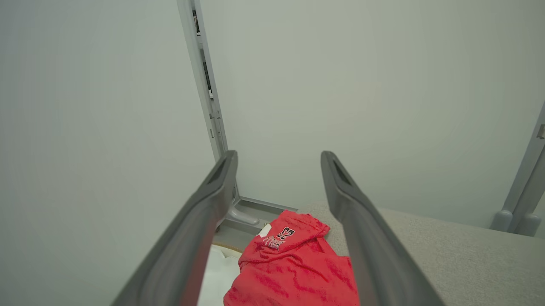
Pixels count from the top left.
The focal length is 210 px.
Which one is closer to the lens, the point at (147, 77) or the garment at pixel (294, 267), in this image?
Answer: the garment at pixel (294, 267)
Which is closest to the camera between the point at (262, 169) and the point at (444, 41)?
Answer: the point at (444, 41)
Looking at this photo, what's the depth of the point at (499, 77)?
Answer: 45.9cm
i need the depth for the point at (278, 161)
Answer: 83.6cm
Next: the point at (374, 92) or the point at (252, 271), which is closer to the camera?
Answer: the point at (252, 271)
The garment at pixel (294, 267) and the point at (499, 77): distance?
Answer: 63.0cm
